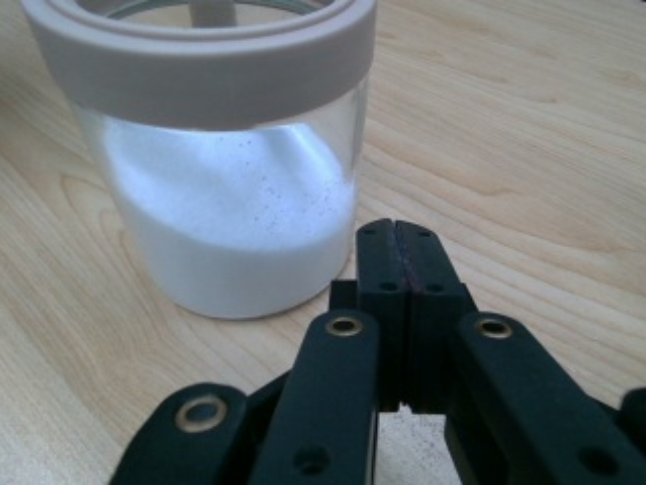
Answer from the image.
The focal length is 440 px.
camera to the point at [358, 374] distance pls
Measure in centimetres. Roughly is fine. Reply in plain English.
Looks like 6 centimeters.
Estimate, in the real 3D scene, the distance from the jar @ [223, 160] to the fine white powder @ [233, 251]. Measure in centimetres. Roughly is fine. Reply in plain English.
Straight line: 3 centimeters.
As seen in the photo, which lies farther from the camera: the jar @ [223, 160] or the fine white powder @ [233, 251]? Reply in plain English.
The fine white powder is further away.
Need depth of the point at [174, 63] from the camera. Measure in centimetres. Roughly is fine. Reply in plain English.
8 centimeters, roughly.
